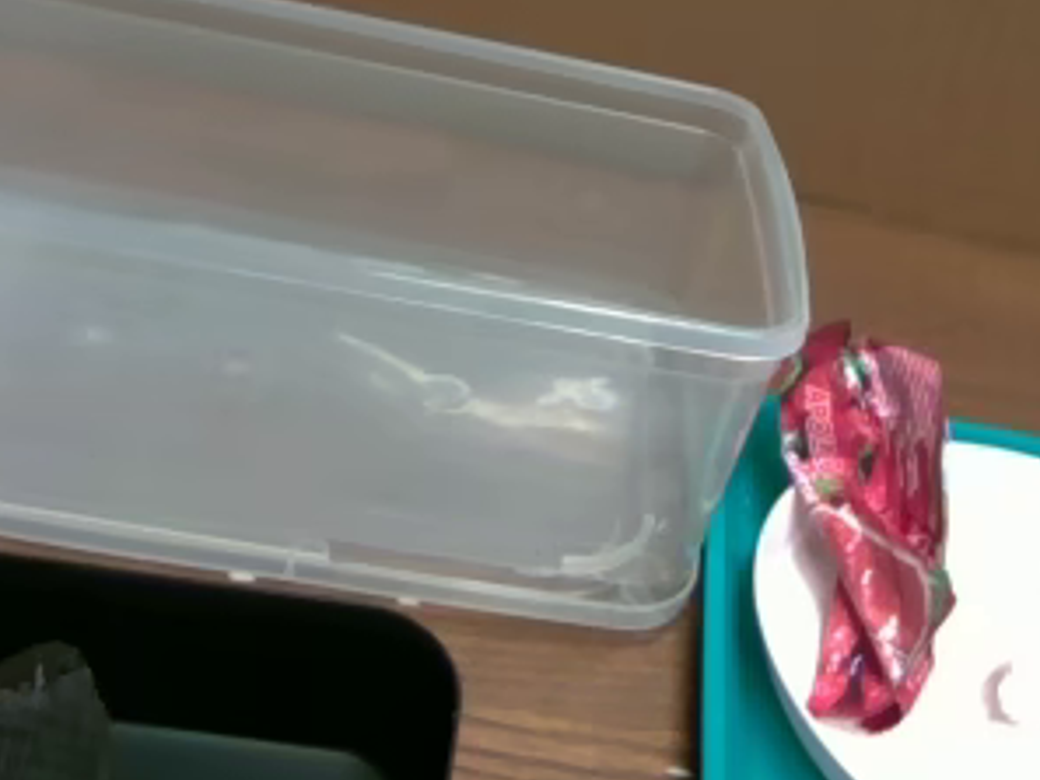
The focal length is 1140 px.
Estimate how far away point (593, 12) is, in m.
0.577
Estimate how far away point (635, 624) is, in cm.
32.7
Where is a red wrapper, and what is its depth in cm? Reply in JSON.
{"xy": [863, 390], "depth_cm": 36.6}
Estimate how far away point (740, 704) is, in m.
0.311
